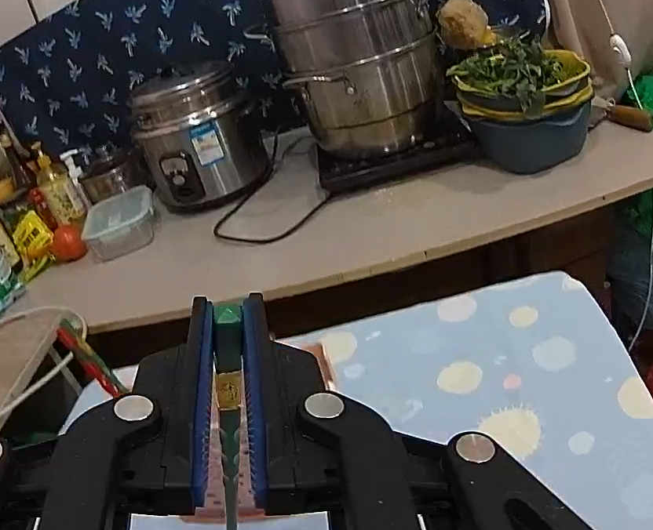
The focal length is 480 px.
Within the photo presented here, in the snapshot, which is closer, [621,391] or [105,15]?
[621,391]

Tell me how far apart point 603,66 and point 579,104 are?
0.421 m

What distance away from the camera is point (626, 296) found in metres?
0.925

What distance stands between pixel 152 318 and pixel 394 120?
1.610 ft

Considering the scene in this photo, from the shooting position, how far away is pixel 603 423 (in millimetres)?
374

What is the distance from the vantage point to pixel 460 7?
2.576ft

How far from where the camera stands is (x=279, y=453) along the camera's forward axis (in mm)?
74

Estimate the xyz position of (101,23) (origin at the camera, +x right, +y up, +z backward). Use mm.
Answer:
(-521, 569, -960)

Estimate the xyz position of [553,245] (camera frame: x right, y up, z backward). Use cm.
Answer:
(39.8, 2.0, -78.3)

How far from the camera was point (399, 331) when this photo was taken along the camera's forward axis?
1.875 feet

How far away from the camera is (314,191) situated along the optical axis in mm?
876

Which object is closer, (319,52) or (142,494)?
(142,494)

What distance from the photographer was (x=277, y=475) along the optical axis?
0.070m

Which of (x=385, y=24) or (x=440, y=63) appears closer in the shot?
(x=385, y=24)

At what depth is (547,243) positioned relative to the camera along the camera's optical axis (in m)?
0.777

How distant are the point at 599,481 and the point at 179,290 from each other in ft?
2.024

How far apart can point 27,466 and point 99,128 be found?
126.3 cm

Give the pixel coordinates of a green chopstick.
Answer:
(229, 465)
